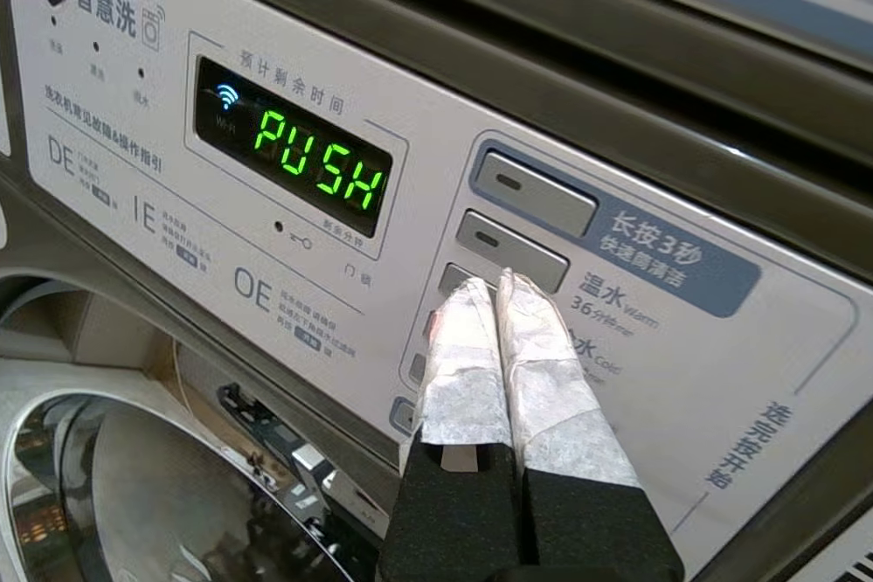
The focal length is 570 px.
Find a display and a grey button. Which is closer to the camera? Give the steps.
Display: at (329, 167), depth ≈ 16.1 cm
Grey button: at (509, 182), depth ≈ 13.5 cm
Comparison: 13.5 < 16.1
Closer: grey button
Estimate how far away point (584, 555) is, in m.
0.070
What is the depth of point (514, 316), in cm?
11.4
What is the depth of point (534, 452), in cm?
8.5
